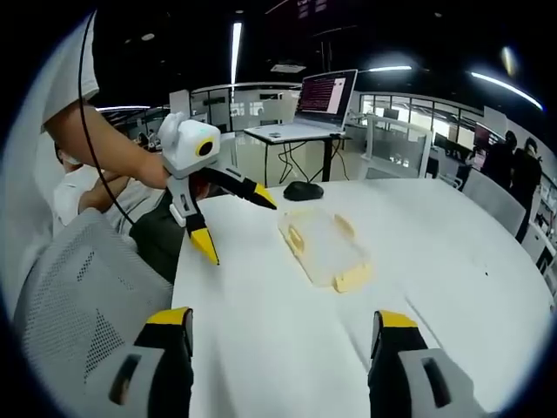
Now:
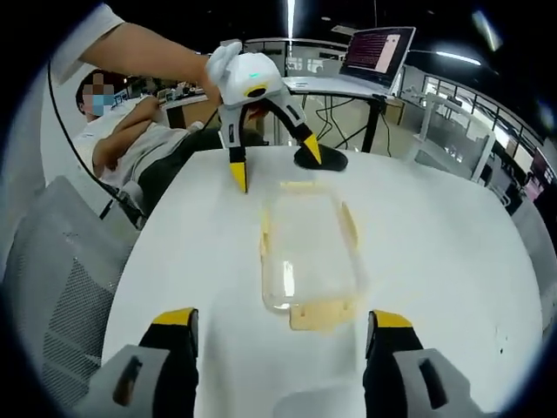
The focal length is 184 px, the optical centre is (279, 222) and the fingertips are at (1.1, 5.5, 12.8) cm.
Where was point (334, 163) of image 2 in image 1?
[312, 193]
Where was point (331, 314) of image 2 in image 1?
[359, 275]
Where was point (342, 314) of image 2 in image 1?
[363, 273]
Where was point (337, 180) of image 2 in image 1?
[321, 204]
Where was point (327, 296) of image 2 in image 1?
[351, 266]
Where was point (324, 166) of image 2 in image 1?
[309, 196]
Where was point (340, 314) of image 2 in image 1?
[363, 273]
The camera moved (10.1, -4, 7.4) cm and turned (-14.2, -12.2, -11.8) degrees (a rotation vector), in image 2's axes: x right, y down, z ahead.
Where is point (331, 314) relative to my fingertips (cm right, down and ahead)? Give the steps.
In image 1: (359, 275)
Lens distortion: large, but it mostly cancels out here
With the camera's turn undone = (359, 275) rotated by (14.2, 12.2, 11.8) degrees = (396, 252)
Parallax in x = 396 − 331 = 65 px
Pixels from centre = 396 − 279 = 117 px
Depth = (focal length × move right − pixels from centre × move ahead) / parallax = (184 × 10.1 − 117 × 7.4) / 65 = (1858.4 − 865.8) / 65 = 992.6 / 65 = 15.3 cm
Right of the camera ≈ 4.9 cm
Down from the camera ≈ 8.7 cm
From the fingertips = (right, down, depth) − fingertips = (4.9, 8.7, 15.3) − (1.1, 5.5, 12.8) = (3.8, 3.2, 2.5) cm
Between the fingers? no
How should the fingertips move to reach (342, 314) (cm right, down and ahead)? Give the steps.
In image 1: (363, 273)
Lens distortion: large, but it mostly cancels out here
With the camera's turn undone = (363, 273) rotated by (14.2, 12.2, 11.8) degrees = (401, 251)
Parallax in y = 251 − 314 = -63 px
Pixels from centre = 251 − 222 = 29 px
Depth = (focal length × move down − pixels from centre × move ahead) / parallax = (184 × (-4) − 29 × 7.4) / (-63) = (-736 − 214.6) / (-63) = -950.6 / (-63) = 15.1 cm
Right of the camera ≈ 6.0 cm
Down from the camera ≈ 8.8 cm
From the fingertips = (right, down, depth) − fingertips = (6.0, 8.8, 15.1) − (1.1, 5.5, 12.8) = (4.9, 3.3, 2.3) cm
Between the fingers? no
